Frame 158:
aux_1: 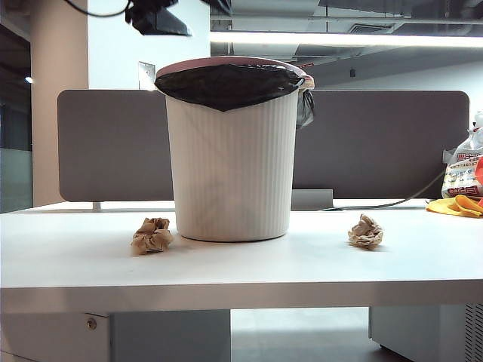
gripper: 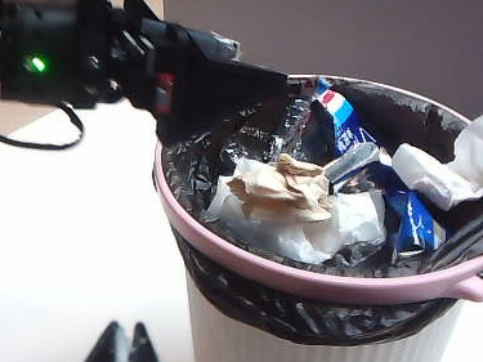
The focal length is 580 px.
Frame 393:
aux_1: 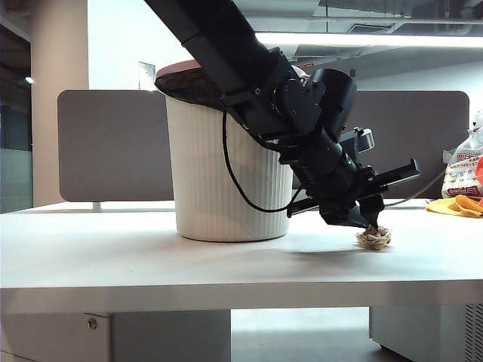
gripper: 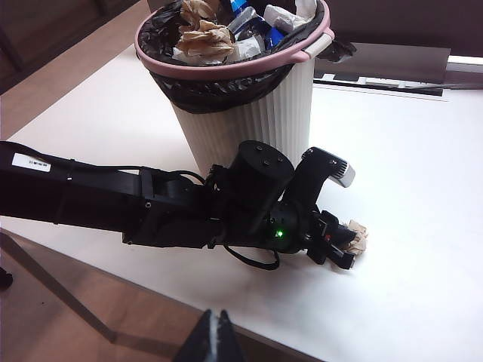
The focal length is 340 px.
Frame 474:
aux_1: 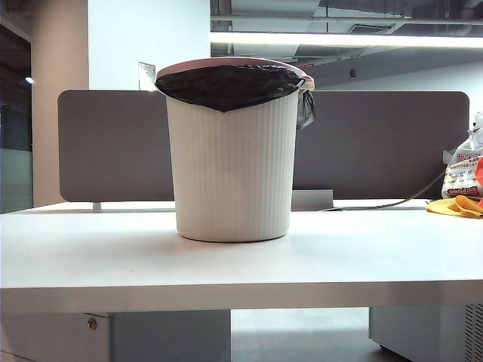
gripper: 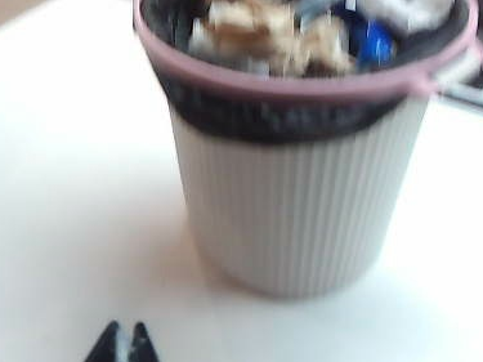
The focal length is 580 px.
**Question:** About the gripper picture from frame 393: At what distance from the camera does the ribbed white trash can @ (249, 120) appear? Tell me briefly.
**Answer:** It's about 42.2cm away.

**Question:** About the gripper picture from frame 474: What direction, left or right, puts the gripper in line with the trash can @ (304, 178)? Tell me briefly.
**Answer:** Right for the trash can @ (304, 178).

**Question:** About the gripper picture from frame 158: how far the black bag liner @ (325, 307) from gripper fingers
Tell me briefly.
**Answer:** Around 24.7cm, I'd say.

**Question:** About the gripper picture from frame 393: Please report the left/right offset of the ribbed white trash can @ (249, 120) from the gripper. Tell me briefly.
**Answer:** Probably 0.6cm to the right.

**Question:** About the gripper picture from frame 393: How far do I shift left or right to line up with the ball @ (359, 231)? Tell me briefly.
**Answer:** Looks like 16.2cm to the right.

